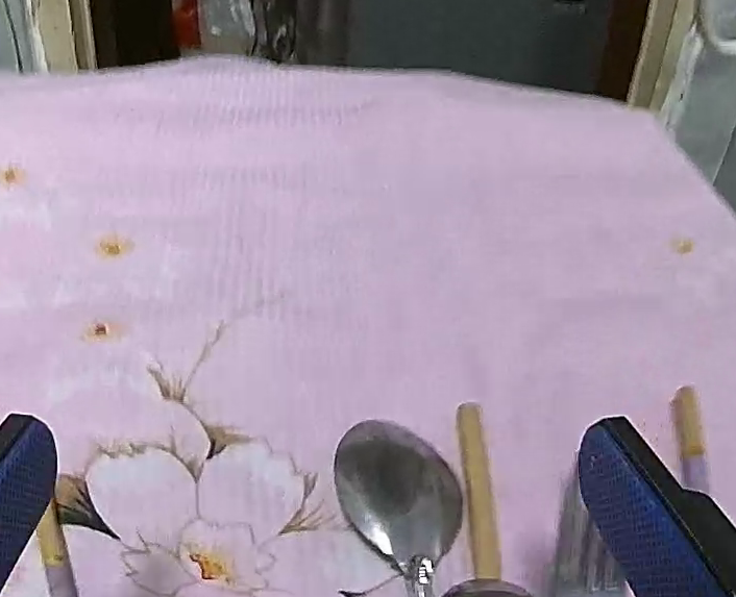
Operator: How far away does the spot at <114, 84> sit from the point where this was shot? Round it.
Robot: 13 in, roughly.
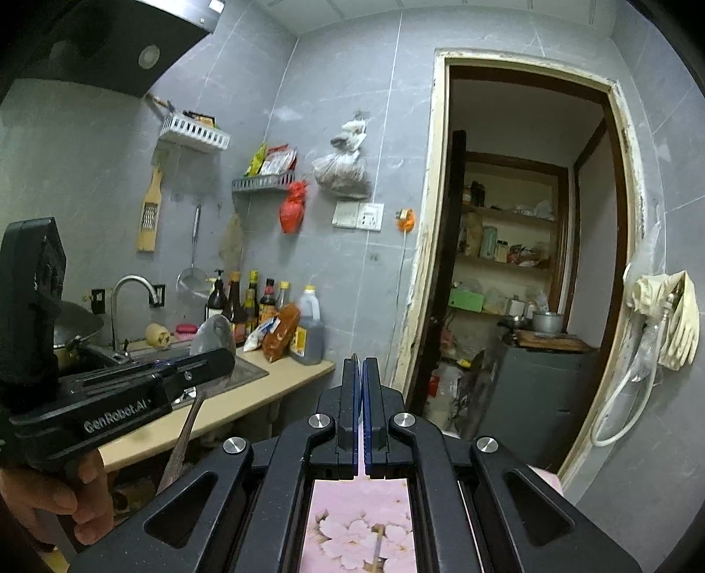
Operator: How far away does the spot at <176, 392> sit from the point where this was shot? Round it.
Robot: 4 in, roughly.
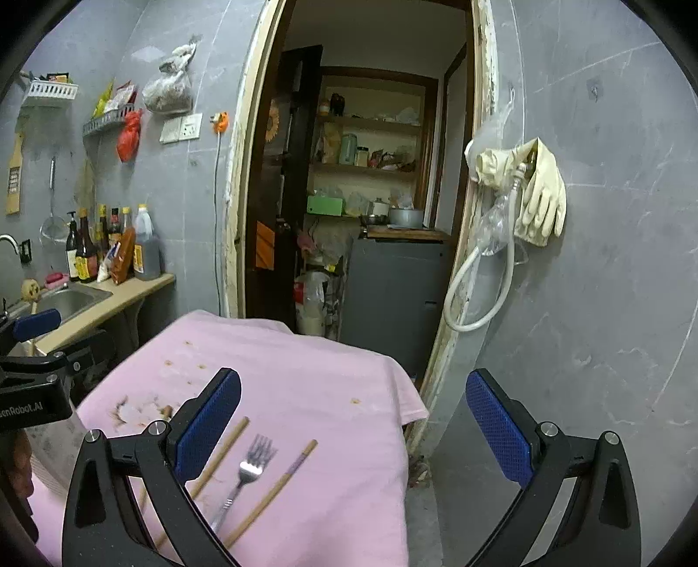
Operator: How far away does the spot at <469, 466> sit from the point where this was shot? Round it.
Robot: 27 in, roughly.
